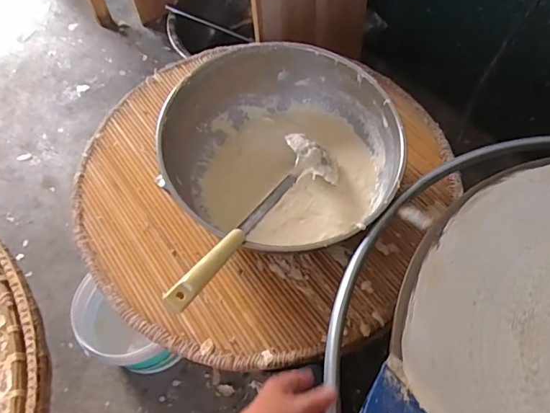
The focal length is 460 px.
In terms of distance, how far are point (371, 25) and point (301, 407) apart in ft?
4.05

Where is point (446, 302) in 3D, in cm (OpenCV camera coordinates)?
(19.2, 10.7, 50.9)

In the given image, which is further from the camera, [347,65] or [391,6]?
[391,6]

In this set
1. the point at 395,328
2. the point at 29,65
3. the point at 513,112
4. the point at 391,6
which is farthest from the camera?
the point at 29,65

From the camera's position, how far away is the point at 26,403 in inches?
24.24

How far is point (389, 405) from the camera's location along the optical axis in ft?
1.35

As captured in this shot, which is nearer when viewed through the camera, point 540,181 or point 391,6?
point 540,181

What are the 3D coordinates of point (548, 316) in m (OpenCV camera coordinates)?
(0.297, 0.119, 0.491)

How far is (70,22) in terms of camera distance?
1.65 m

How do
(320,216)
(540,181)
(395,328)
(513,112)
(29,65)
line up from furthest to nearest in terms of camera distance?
(29,65) > (513,112) > (320,216) > (540,181) > (395,328)

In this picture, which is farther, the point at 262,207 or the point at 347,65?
the point at 347,65

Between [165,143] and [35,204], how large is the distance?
31.77 inches

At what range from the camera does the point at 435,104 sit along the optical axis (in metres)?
1.44

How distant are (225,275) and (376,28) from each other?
1061 mm

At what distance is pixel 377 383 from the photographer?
43.1 cm

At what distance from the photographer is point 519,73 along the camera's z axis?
1130 millimetres

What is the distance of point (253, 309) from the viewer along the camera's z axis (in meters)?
0.66

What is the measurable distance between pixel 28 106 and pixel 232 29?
704 mm

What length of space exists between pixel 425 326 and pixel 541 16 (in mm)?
880

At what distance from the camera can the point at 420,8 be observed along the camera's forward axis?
127.5 cm

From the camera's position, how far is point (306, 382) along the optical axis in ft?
1.67

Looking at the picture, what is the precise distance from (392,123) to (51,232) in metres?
0.97

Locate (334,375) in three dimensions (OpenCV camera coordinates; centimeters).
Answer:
(6.6, 18.8, 51.3)
